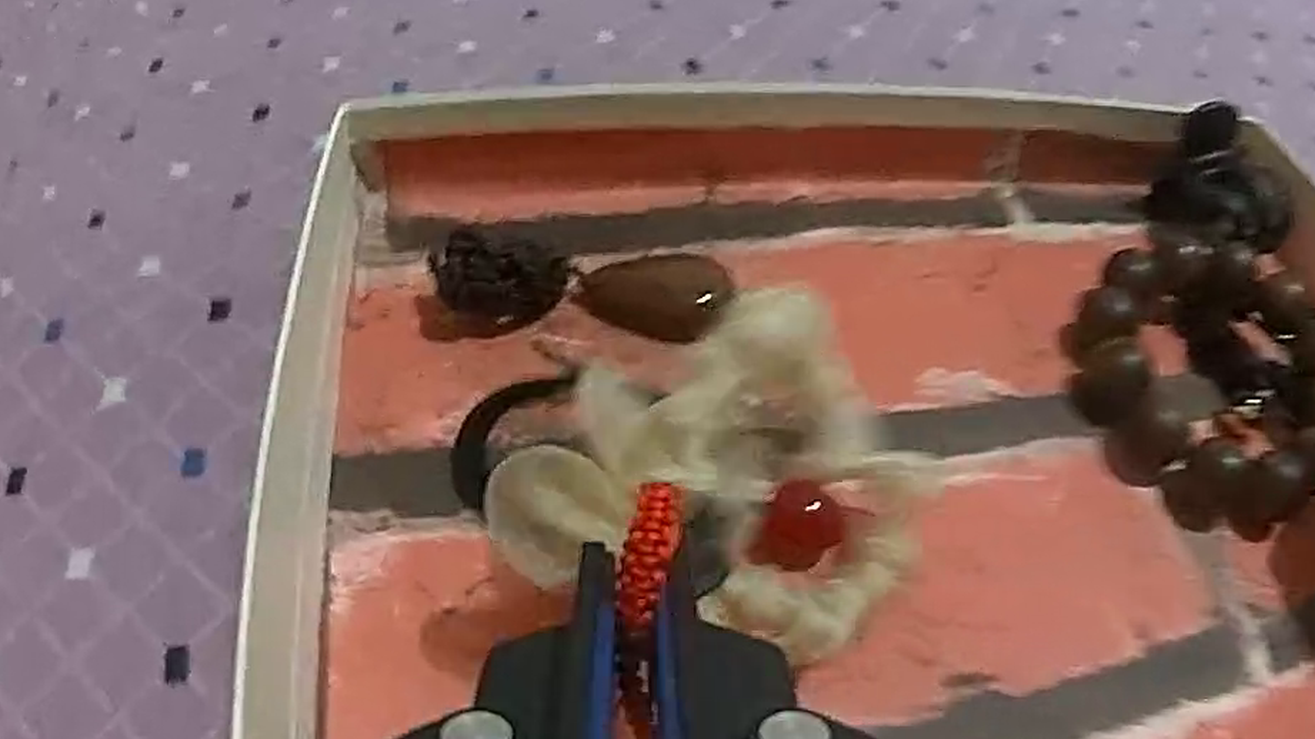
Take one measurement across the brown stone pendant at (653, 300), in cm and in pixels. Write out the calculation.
Physical size ≈ 2.3 cm
Edge pixels: (650, 340), (658, 253)
Apparent size = sqrt((658 - 650)^2 + (340 - 253)^2) = 87 px
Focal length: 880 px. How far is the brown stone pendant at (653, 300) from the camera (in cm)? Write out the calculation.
Depth = focal length * physical size / apparent size = 880 * 2.3 / 87 = 23.3 cm
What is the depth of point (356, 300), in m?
0.222
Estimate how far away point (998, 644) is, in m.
0.165
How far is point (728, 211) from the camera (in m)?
0.255
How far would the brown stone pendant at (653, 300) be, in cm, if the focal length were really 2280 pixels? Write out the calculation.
Depth = focal length * physical size / apparent size = 2280 * 2.3 / 87 = 60.3 cm
